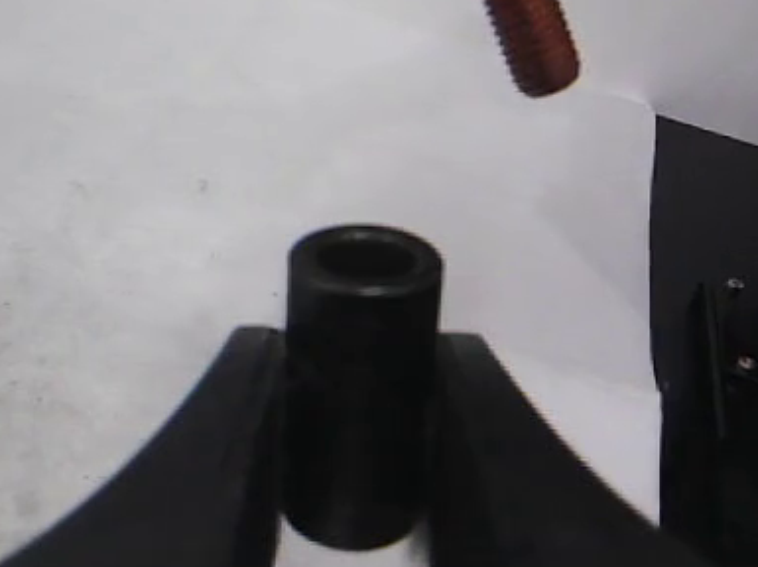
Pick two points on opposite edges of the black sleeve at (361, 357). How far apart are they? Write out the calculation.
Physical size ≈ 3.7 cm
Edges: (353, 550), (367, 226)
Size in pixels = √((367 - 353)² + (550 - 226)²) = 324 px
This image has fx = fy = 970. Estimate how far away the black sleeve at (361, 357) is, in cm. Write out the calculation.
Distance from the camera = focal length × physical size / size in pixels = 970 × 3.7 / 324 = 11.1 cm
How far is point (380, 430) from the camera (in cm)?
10.7
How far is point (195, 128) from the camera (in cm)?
58.2
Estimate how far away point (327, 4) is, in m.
0.792
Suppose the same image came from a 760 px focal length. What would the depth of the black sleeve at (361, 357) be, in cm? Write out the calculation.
Distance from the camera = focal length × physical size / size in pixels = 760 × 3.7 / 324 = 8.7 cm
